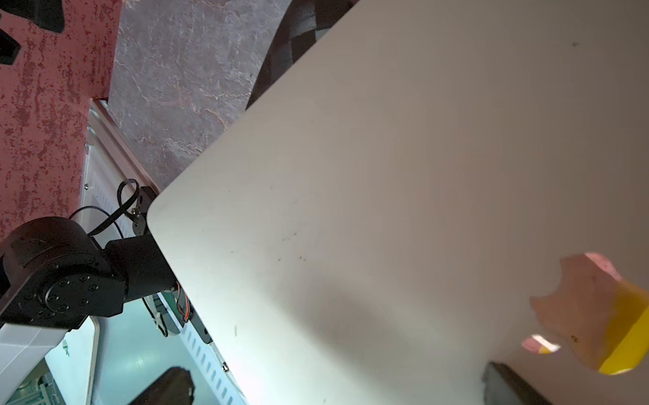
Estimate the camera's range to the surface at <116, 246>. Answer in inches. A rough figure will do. About 12 inches.
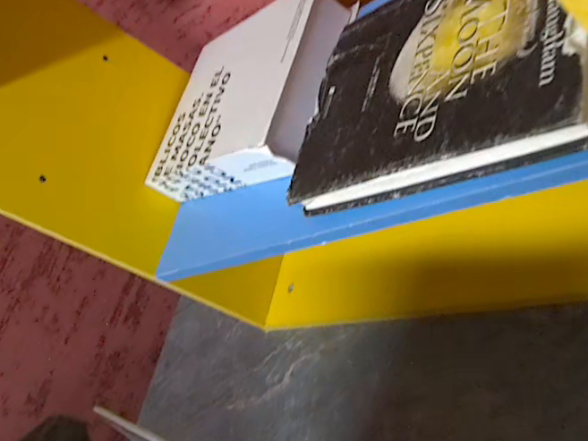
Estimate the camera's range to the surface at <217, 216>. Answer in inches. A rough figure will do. About 22 inches.
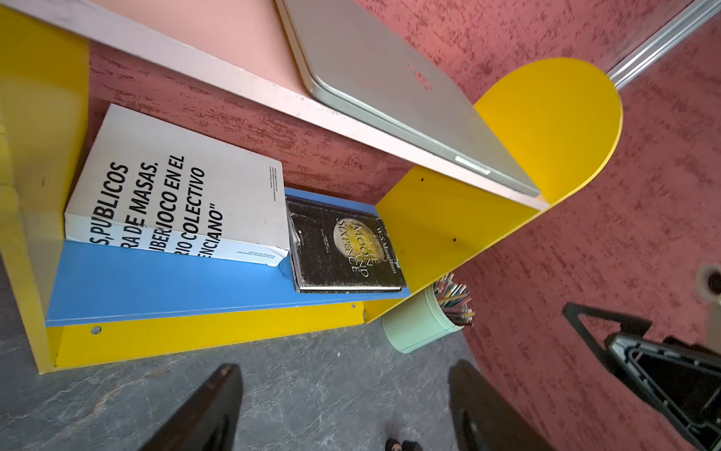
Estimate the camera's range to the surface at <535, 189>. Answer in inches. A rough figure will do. About 12 inches.
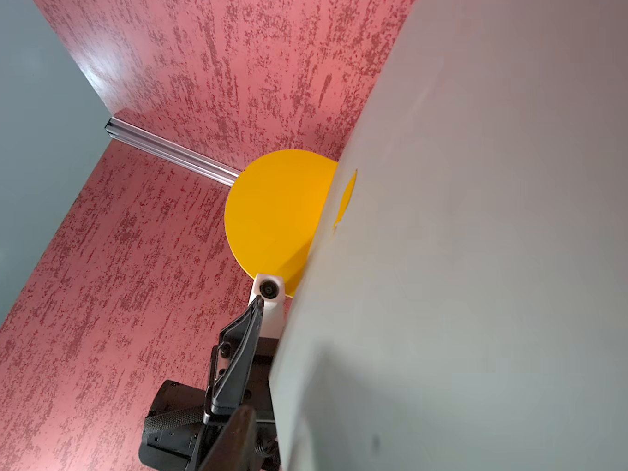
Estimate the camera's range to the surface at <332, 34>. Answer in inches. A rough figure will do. About 14 inches.
